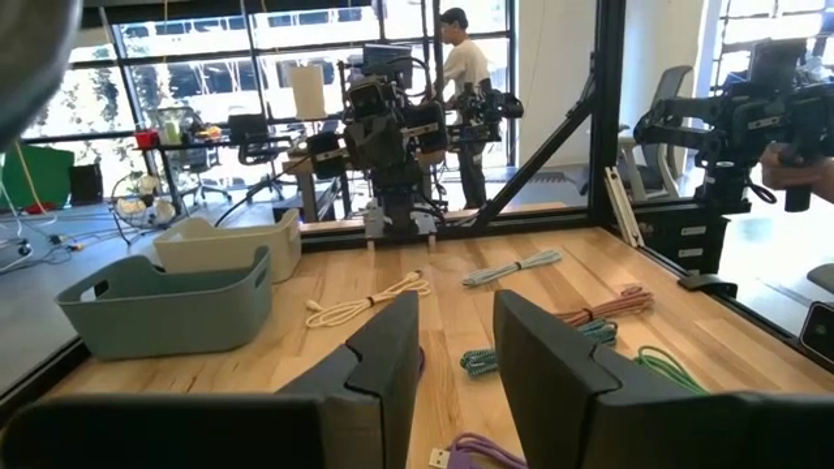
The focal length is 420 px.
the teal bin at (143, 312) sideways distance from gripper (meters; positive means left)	+0.295
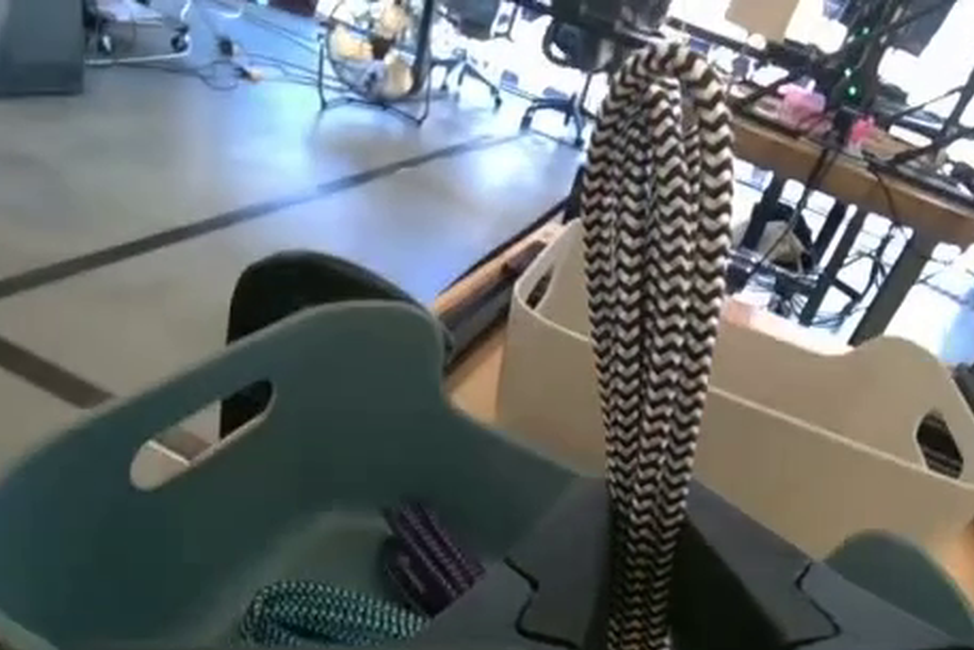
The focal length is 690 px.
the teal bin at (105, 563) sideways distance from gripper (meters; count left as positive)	+0.120
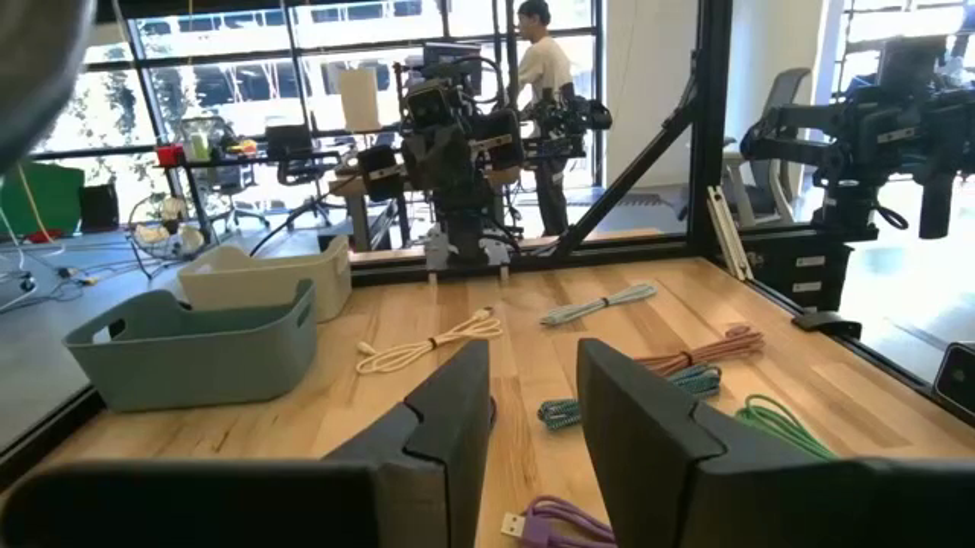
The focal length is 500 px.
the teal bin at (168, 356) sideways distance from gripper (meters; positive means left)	+0.295
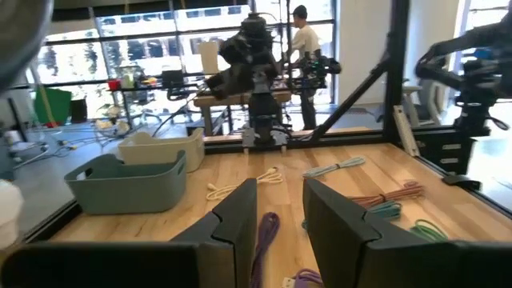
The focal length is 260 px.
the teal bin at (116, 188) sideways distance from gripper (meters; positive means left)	+0.258
